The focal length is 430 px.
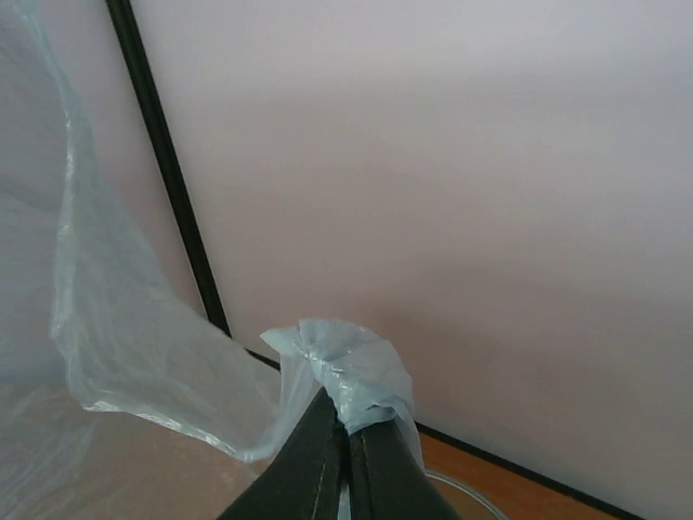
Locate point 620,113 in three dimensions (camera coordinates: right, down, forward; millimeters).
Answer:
(260, -137, 396)

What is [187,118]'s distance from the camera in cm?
75.7

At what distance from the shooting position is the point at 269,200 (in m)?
0.733

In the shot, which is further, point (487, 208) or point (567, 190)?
point (487, 208)

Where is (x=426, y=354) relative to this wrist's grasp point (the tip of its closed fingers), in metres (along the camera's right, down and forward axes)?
(0.128, 0.124, 0.592)

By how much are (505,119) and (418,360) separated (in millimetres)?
406

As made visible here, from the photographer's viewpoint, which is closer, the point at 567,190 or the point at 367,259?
the point at 567,190

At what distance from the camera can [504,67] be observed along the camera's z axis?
433 mm

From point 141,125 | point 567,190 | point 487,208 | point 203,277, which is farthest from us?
point 203,277

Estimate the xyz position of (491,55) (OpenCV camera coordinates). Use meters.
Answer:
(0.150, -0.209, 0.435)

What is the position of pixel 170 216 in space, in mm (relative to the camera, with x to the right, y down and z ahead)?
(-361, -86, 869)

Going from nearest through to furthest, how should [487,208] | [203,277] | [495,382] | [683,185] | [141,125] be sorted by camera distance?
[683,185] → [487,208] → [495,382] → [141,125] → [203,277]

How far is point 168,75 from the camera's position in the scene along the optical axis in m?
0.732

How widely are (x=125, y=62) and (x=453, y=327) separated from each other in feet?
2.337

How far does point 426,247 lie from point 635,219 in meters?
0.247

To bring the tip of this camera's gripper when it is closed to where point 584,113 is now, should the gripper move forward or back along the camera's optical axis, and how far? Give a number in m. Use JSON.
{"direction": "forward", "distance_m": 0.316}

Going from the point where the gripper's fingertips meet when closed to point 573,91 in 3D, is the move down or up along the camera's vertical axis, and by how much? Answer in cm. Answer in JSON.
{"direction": "up", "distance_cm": 19.5}

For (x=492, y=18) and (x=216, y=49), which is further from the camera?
(x=216, y=49)

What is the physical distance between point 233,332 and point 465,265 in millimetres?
645

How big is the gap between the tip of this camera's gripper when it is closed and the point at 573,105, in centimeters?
43.0

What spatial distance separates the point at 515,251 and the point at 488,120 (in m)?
0.162

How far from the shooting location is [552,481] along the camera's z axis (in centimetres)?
64.7

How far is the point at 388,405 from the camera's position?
0.080m

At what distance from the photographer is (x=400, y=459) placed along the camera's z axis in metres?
0.061

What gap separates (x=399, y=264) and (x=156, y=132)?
52.6 cm

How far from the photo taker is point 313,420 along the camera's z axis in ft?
0.240

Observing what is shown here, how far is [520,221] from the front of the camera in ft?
1.637
